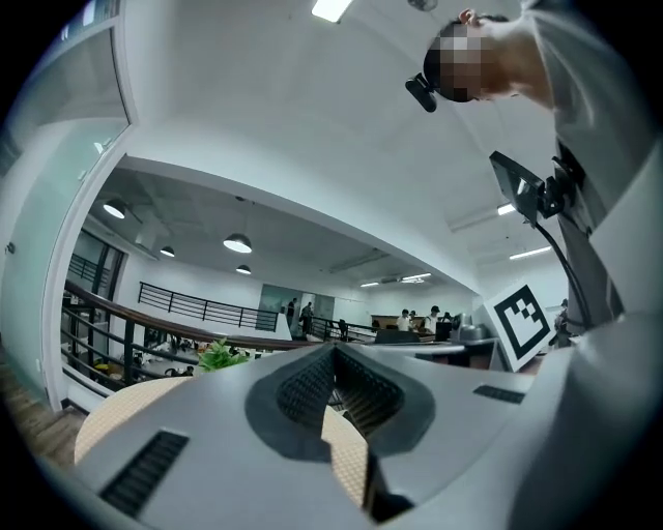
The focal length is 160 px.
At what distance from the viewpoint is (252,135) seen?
49.13 inches

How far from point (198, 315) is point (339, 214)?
678.7cm

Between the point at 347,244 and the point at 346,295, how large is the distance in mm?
2680

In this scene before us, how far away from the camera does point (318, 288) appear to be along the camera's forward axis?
7.056 meters

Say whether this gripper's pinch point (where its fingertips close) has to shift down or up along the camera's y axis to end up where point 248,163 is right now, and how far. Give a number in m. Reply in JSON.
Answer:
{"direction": "up", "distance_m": 1.002}

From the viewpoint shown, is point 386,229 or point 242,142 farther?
point 386,229

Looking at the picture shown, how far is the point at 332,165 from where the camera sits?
1687mm

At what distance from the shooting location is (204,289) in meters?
5.125

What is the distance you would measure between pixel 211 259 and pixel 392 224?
6561mm

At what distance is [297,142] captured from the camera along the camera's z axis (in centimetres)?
151.6

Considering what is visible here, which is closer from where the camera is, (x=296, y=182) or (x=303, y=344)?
(x=303, y=344)

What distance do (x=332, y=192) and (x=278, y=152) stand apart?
0.706 metres

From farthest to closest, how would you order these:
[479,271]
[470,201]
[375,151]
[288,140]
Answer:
[479,271] > [470,201] > [375,151] > [288,140]

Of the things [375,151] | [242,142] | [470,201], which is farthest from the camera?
[470,201]

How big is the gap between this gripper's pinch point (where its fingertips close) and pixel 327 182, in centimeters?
177.0

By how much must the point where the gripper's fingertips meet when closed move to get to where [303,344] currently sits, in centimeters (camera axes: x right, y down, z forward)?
(-24.9, 57.7, 108.1)

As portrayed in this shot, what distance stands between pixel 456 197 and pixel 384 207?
2.067 metres

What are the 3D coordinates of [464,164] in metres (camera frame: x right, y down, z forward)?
(2.283, -1.789, 1.936)

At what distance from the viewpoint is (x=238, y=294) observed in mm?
5769

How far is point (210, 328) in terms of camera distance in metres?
5.008

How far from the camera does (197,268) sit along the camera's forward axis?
5058 millimetres

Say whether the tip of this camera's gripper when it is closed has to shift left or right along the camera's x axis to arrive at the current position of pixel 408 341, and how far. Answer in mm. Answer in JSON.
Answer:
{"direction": "right", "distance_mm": 522}

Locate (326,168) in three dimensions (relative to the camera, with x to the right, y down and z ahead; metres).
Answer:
(-0.067, -1.146, 1.634)

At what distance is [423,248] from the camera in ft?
7.624

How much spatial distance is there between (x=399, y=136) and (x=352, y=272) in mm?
5741

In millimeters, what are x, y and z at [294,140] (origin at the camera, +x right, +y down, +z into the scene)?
(-440, -1478, 1502)

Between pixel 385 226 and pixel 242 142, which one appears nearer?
pixel 242 142
